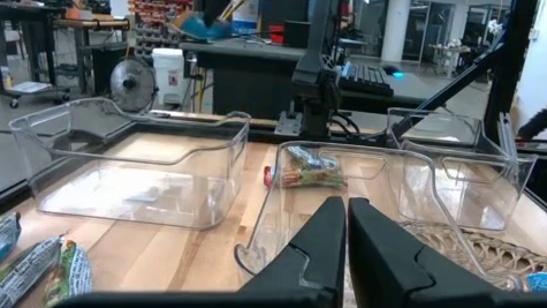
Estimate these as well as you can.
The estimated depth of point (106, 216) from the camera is 0.484 meters.
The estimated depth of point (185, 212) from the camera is 0.464 meters.
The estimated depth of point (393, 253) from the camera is 0.069 meters.
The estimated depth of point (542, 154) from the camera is 0.969 meters.
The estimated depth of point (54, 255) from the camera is 0.369 meters.
